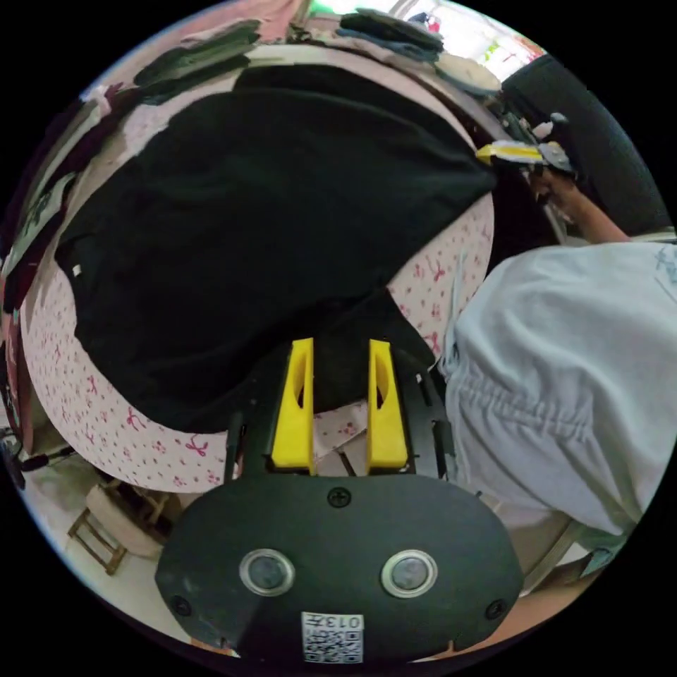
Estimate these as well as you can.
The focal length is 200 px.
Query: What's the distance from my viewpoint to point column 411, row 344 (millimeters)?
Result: Approx. 198 millimeters.
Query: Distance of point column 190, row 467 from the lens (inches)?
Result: Approx. 5.8 inches.
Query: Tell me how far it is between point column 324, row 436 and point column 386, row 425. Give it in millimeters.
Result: Approx. 128 millimeters.
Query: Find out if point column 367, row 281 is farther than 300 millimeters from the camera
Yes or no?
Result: No.
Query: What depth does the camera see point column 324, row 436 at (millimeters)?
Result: Approx. 182 millimeters.
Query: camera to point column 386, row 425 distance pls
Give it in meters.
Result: Approx. 0.073 meters.
